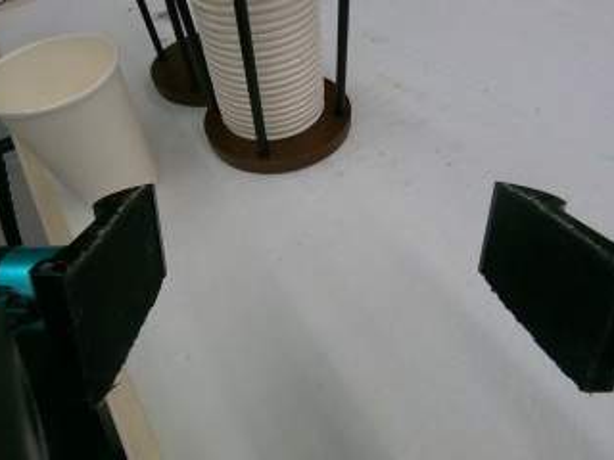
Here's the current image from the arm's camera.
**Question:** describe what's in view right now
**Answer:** Two black gripper fingers are open over a pale surface, with a white cup at the left and a stack of white cups in a rack with a brown round base at the top.

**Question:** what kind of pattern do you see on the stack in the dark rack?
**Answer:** stacked horizontal ridges

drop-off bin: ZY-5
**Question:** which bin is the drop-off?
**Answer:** ZY-5

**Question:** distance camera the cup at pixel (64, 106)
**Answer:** around 19 cm

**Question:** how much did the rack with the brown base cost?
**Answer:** can't tell from the photo

